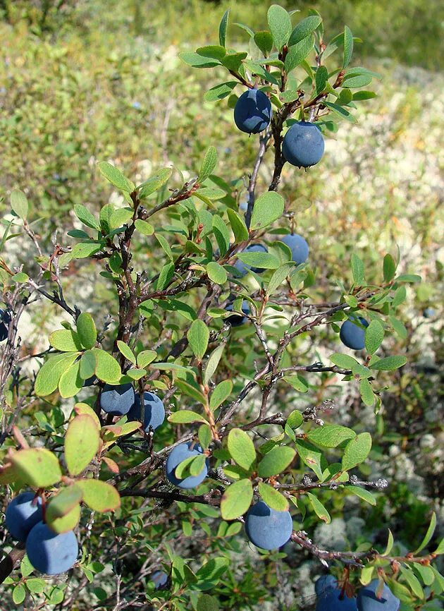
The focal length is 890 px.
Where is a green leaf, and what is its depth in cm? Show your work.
Pixel: (81, 443)
Endpoints: (74, 475), (87, 414)
Size in the image = sqrt((87 - 74)**2 + (475 - 414)**2) = 62 px
Physical size ~ 1.0 cm
Distance = focal length * physical size / size in the image = 890 * 1.0 / 62 = 14.4 cm
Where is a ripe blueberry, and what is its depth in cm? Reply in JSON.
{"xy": [51, 549], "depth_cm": 15.4}
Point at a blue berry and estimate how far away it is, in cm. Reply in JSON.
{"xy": [268, 526], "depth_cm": 16.7}
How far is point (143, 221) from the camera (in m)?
0.183
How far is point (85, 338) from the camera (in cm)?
17.7
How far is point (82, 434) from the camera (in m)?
0.149
